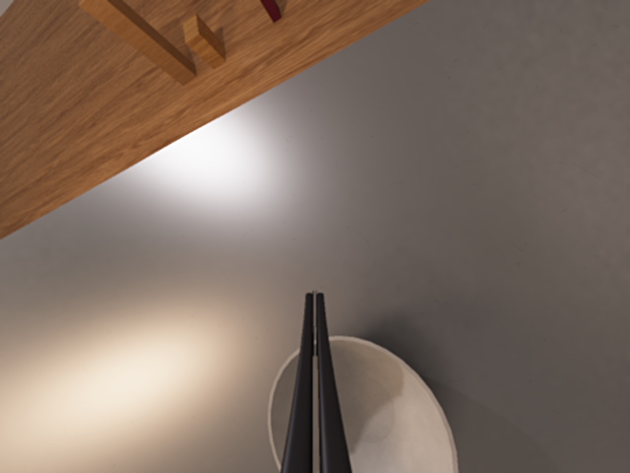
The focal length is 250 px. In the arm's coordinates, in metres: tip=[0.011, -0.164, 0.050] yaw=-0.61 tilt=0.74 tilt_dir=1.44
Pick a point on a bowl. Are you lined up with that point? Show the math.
Bowl: pixel (371, 412)
Where the gripper would land if lowered straight down: (365, 286)
Offset right in the picture: about 0.002 m
Offset up in the picture: about -0.113 m
Picture right, in the arm's axes = (cos(yaw), sin(yaw)) = (cos(-0.61), sin(-0.61)) = (0.820, -0.573)
Picture up, in the arm's axes = (-sin(yaw), cos(yaw)) = (0.573, 0.820)
Move = offset right * picture right + offset up * picture up = 0.002 * (0.820, -0.573) + (-0.113) * (0.573, 0.820) = (-0.063, -0.094) m
New position = tip + move = (0.011, -0.164) + (-0.063, -0.094) = (-0.052, -0.258) m
Distance to move = sqrt((-0.063)^2 + (-0.094)^2) = 0.113 m
Lined up (within 0.02 m)? 0.113 >= 0.02, so no
